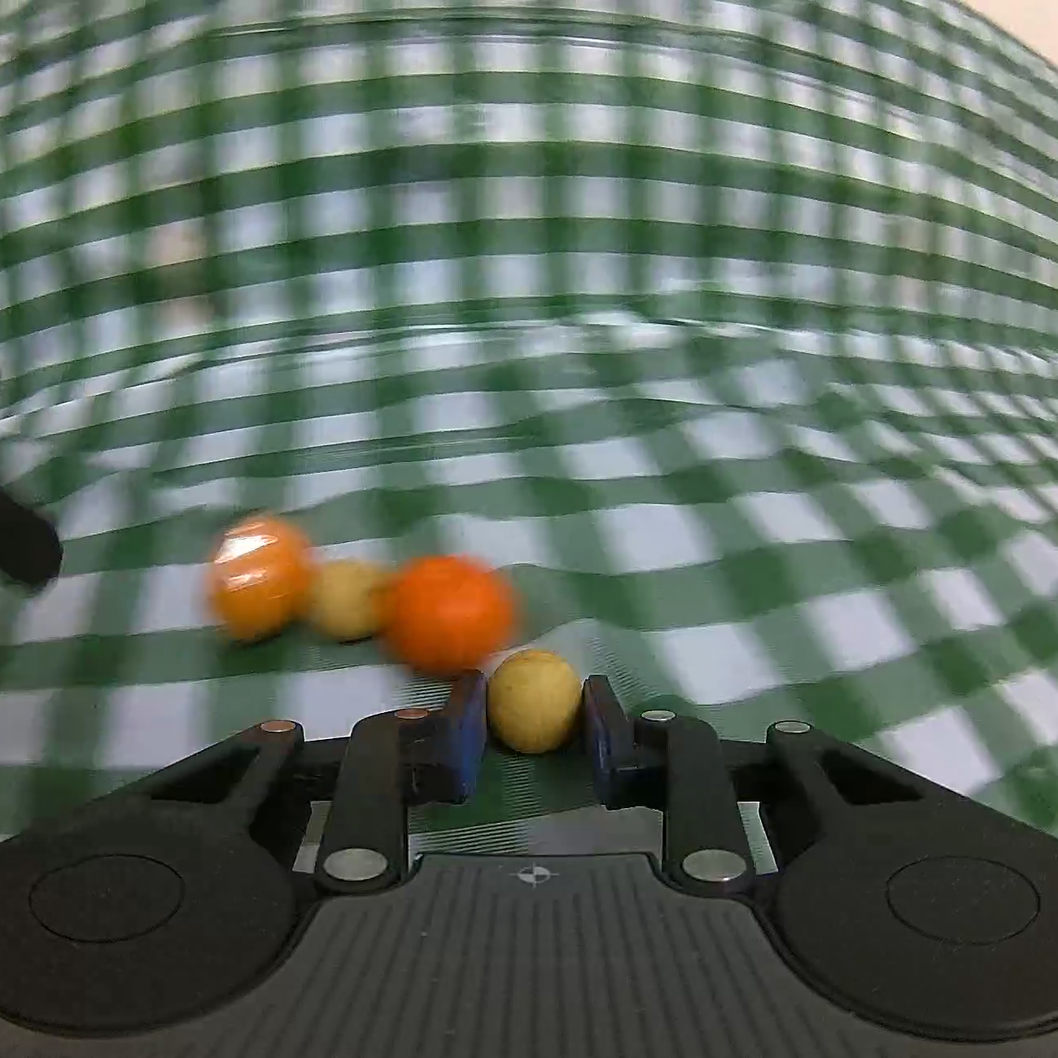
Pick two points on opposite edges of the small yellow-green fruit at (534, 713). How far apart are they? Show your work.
Physical size ≈ 2.4 cm
Opposite edges: (534, 649), (534, 753)
Apparent size = 753 − 649 = 104 px
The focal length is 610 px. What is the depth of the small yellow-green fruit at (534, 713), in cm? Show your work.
Depth = focal length × physical size ÷ apparent size = 610 × 2.4 ÷ 104 = 14.1 cm
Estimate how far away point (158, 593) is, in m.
0.190
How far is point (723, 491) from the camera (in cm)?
24.8
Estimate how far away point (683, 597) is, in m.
0.201
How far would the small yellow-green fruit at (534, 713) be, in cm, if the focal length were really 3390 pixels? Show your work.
Depth = focal length × physical size ÷ apparent size = 3390 × 2.4 ÷ 104 = 78.2 cm
